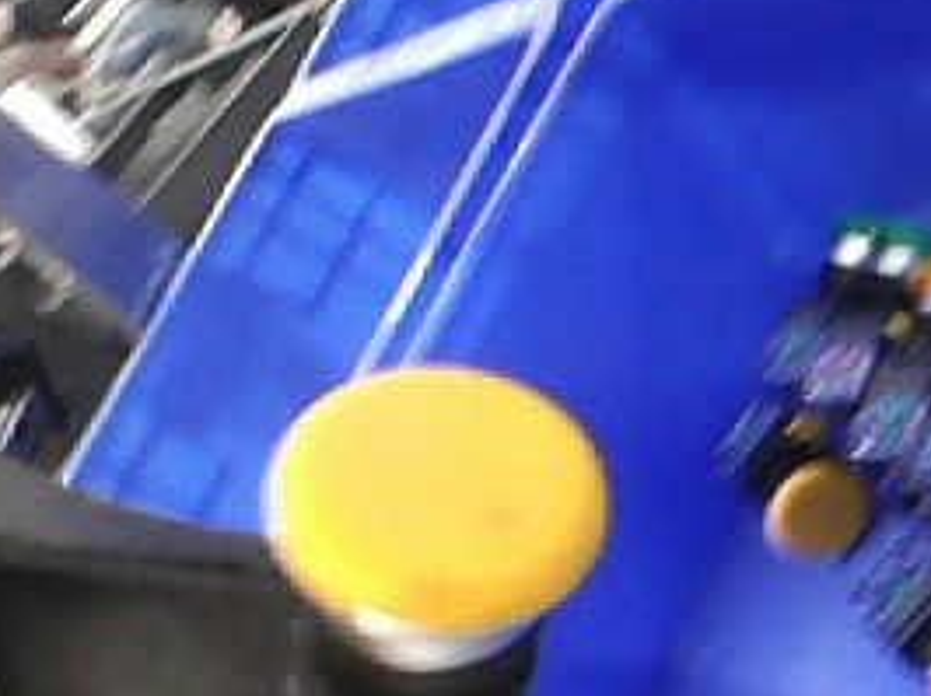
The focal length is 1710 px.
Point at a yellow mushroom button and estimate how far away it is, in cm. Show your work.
Position in the image: (435, 494)
Opposite edges: (271, 500), (607, 500)
Span in pixels = 607 - 271 = 336 px
Actual span ≈ 3.9 cm
Depth = focal length × actual span / span in pixels = 1710 × 3.9 / 336 = 19.8 cm
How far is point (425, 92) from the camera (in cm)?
87.7
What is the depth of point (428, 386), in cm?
20.3
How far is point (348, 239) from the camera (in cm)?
108.0
